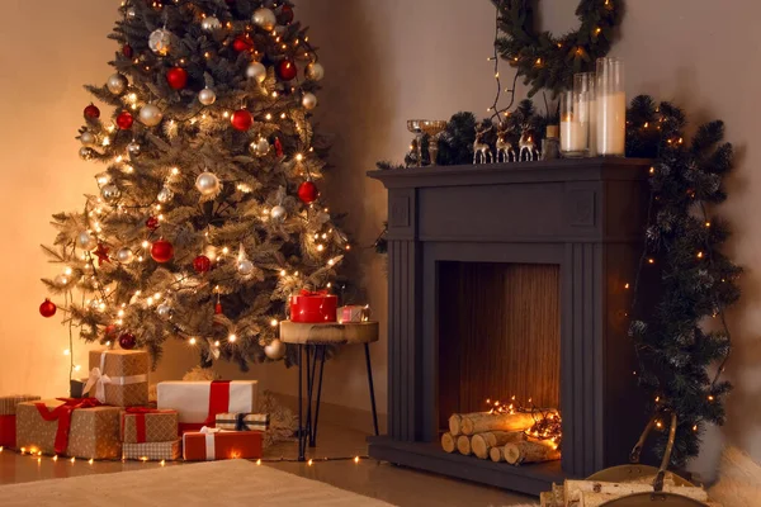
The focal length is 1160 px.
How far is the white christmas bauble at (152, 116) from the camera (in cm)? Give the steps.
Opposite edges: (138, 115), (162, 115)
True size: about 11.0 cm
Size in the image = 162 - 138 = 24 px
Distance from the camera = focal length * true size / size in the image = 1160 * 11.0 / 24 = 531.7 cm
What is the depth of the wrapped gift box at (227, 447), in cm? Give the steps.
Opposite edges: (182, 446), (263, 442)
True size: about 35.4 cm
Size in the image = sqrt((263 - 182)^2 + (446 - 442)^2) = 81 px
Distance from the camera = focal length * true size / size in the image = 1160 * 35.4 / 81 = 507.0 cm
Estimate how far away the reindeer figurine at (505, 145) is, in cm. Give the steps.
Opposite edges: (503, 123), (504, 162)
True size: about 15.7 cm
Size in the image = sqrt((504 - 503)^2 + (162 - 123)^2) = 39 px
Distance from the camera = focal length * true size / size in the image = 1160 * 15.7 / 39 = 467.0 cm
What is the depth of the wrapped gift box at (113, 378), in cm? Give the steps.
Opposite edges: (84, 386), (148, 386)
True size: about 29.3 cm
Size in the image = 148 - 84 = 64 px
Distance from the camera = focal length * true size / size in the image = 1160 * 29.3 / 64 = 531.1 cm
